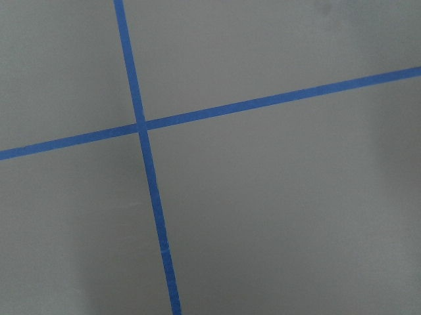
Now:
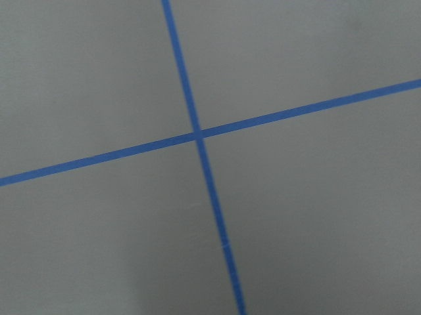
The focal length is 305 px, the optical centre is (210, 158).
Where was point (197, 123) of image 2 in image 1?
[141, 113]
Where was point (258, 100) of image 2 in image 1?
[209, 90]
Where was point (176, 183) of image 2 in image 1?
[115, 179]
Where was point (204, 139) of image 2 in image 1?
[147, 131]
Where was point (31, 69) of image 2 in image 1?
out of view
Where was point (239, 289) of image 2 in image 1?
[178, 298]
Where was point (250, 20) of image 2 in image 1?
[204, 0]
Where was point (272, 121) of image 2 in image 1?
[224, 114]
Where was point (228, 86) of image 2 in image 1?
[177, 73]
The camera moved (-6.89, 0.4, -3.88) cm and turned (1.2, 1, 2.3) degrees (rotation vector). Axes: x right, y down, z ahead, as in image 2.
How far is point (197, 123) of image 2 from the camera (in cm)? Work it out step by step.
Match in image 1: (141, 113)
Lens distortion: small
With the camera's turn undone = (141, 113) rotated by (-1.2, -1, -2.3) degrees = (134, 122)
Disparity in x = 134 - 197 = -63 px
Pixels from centre = 134 - 210 = -76 px
Depth = (focal length * move right - pixels from centre * move ahead) / disparity = (305 * (-6.89) - (-76) * (-3.88)) / (-63) = (-2101.45 - 294.88) / (-63) = -2396.33 / (-63) = 38.0 cm
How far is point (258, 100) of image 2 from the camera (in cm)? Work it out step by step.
Match in image 1: (209, 90)
Lens distortion: small
With the camera's turn undone = (209, 90) rotated by (-1.2, -1, -2.3) degrees = (201, 97)
Disparity in x = 201 - 258 = -57 px
Pixels from centre = 201 - 210 = -9 px
Depth = (focal length * move right - pixels from centre * move ahead) / disparity = (305 * (-6.89) - (-9) * (-3.88)) / (-57) = (-2101.45 - 34.92) / (-57) = -2136.37 / (-57) = 37.5 cm
